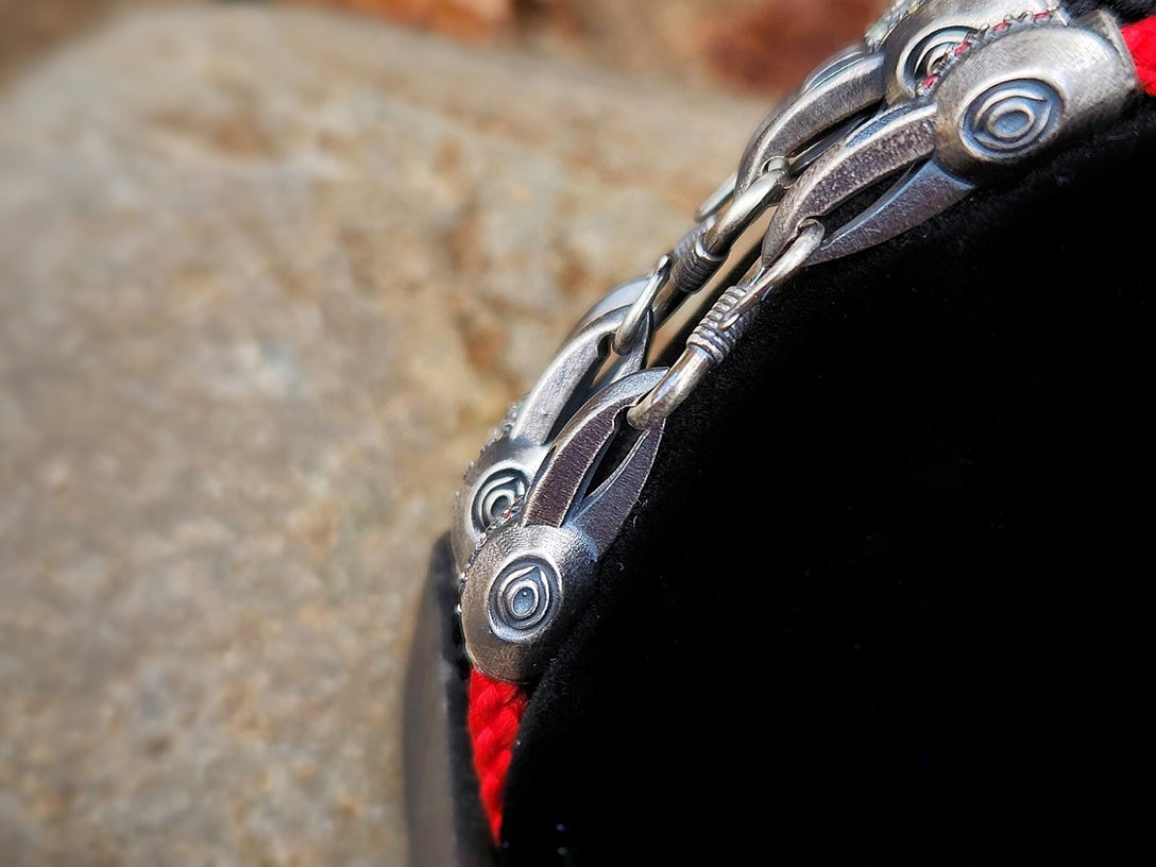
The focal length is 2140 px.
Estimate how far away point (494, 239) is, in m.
0.191
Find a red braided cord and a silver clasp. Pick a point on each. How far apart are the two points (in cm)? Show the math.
Red braided cord: pixel (493, 738), depth: about 13.4 cm
Silver clasp: pixel (959, 116), depth: about 12.3 cm
Difference across the image: about 4.7 cm
Depth difference = 13.4 - 12.3 = 1.1 cm
Distance = sqrt(difference across the image^2 + depth difference^2) = sqrt(4.7^2 + 1.1^2) = 4.8 cm
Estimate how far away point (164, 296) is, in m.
0.186
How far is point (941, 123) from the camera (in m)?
0.124
